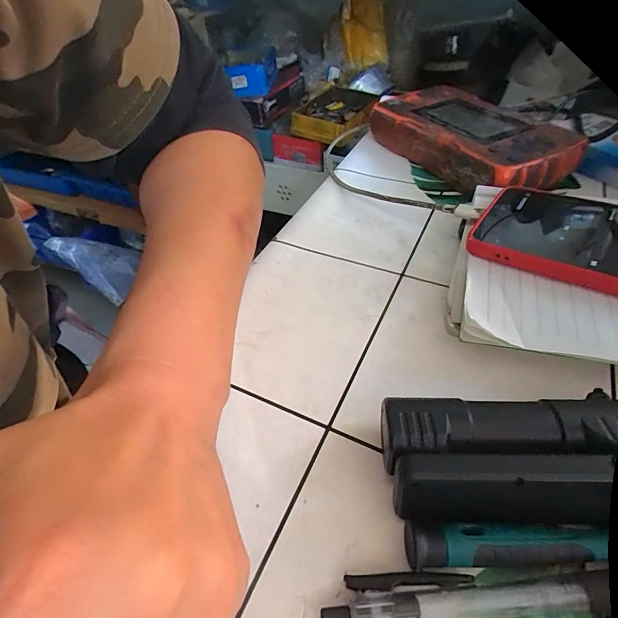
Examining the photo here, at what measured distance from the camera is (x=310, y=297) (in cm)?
24.7

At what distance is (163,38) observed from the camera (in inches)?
7.35

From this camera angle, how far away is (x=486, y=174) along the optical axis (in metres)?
0.283

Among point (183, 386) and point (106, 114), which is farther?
point (106, 114)

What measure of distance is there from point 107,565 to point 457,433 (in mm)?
130

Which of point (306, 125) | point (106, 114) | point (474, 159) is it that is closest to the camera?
point (106, 114)

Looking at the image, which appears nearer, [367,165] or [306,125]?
[367,165]

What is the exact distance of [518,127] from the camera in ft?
1.012

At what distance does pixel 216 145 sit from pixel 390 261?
13.6 centimetres

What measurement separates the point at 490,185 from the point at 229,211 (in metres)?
0.197

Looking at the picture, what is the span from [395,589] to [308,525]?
0.128 feet

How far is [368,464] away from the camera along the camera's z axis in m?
0.170

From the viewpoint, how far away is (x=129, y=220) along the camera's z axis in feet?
3.229

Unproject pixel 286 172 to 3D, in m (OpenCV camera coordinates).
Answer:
(-0.042, -0.251, 0.682)

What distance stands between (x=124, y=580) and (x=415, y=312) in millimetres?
196

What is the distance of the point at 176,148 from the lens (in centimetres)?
19.4

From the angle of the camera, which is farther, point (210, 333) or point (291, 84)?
point (291, 84)

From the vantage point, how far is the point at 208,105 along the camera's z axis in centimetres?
21.8

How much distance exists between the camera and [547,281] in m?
0.214

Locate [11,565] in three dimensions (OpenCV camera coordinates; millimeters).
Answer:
(-51, 44, 63)

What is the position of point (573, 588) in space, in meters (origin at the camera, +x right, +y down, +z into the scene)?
(0.091, 0.096, 0.128)

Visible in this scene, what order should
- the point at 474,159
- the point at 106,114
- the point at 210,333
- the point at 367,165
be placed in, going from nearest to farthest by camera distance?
the point at 210,333, the point at 106,114, the point at 474,159, the point at 367,165

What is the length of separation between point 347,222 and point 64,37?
7.94 inches
